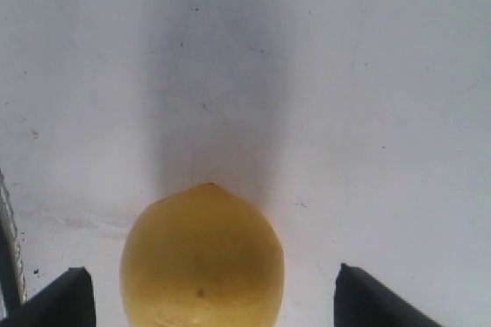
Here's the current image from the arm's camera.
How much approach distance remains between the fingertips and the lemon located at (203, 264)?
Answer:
0.006 meters
